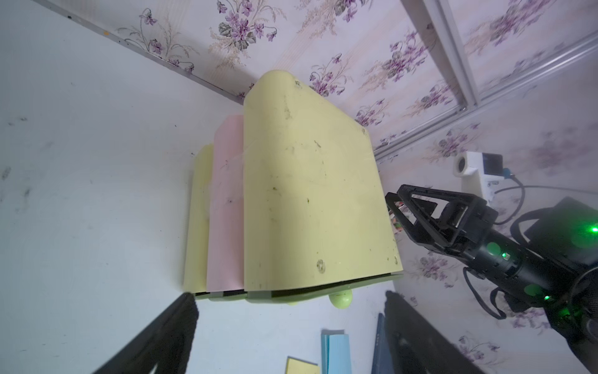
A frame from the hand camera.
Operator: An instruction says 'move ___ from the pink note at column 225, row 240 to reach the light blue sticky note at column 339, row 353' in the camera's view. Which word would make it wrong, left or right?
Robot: left
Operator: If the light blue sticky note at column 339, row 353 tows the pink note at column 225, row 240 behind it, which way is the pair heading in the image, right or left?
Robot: right
